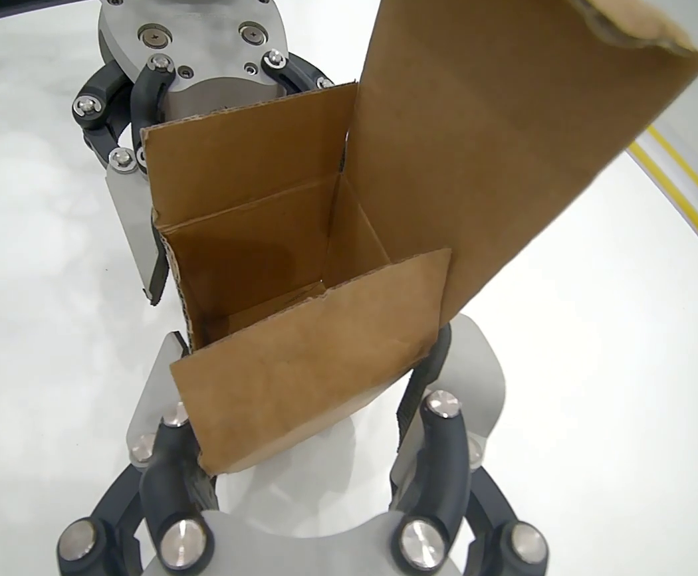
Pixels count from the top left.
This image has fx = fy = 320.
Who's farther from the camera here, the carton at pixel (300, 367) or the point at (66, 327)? point at (66, 327)
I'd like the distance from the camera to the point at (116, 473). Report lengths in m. 0.138
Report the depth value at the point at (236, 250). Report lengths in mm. 135
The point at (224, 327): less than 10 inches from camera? yep
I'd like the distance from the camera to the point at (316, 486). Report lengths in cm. 15.8
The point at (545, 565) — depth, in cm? 6.2
